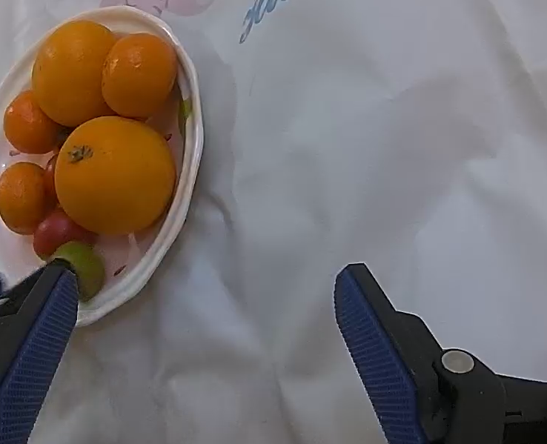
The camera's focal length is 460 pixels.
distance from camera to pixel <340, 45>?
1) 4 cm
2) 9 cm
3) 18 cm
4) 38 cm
3
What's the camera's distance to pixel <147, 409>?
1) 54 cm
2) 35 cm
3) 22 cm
3
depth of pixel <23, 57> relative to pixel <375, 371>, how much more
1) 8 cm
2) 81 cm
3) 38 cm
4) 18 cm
4
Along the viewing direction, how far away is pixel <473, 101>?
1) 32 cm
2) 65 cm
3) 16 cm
3
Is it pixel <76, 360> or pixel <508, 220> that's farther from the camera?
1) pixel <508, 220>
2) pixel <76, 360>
2
